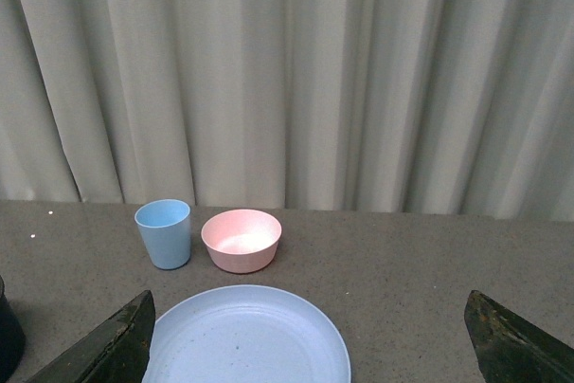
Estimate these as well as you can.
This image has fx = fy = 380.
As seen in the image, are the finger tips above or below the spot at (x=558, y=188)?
below

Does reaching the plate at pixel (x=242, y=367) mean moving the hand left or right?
left

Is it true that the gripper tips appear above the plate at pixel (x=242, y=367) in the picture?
yes

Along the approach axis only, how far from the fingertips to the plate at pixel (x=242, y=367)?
around 19.0 centimeters

